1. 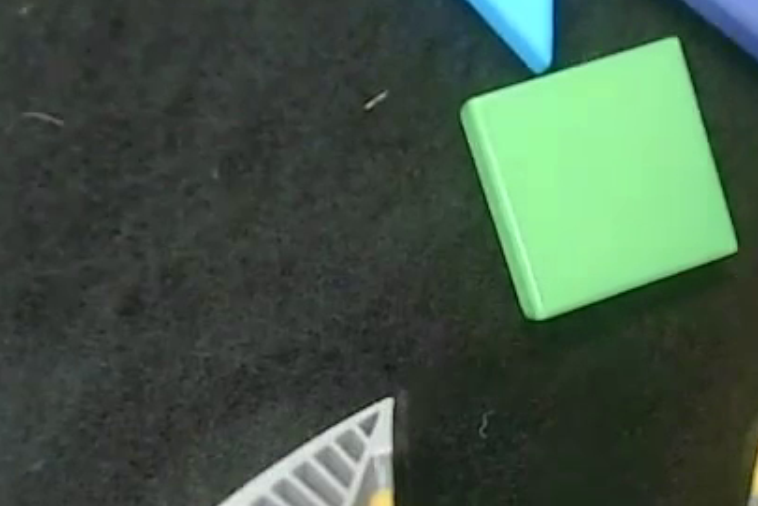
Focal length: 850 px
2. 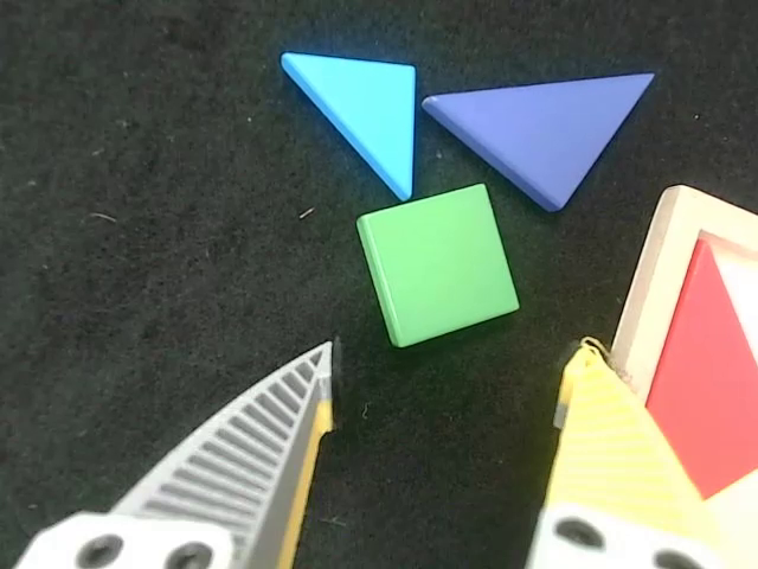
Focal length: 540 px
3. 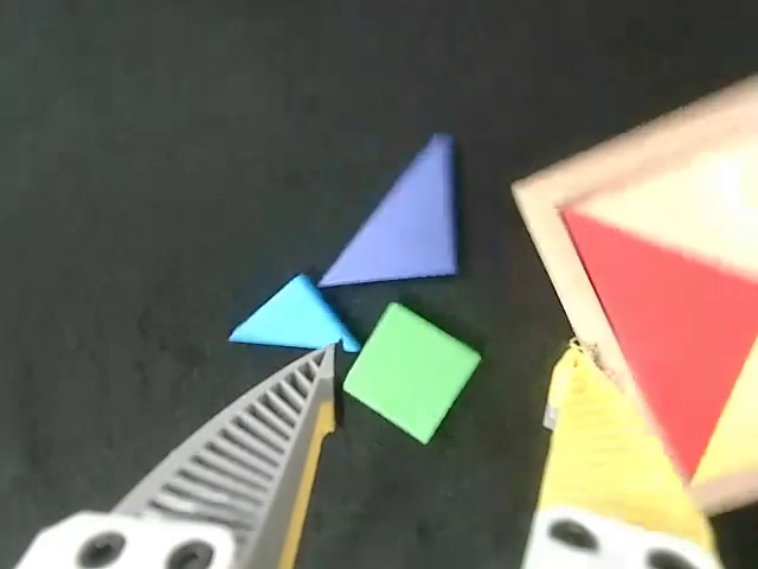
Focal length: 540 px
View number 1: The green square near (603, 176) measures 4 cm across.
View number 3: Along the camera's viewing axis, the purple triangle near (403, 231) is 18 cm out.
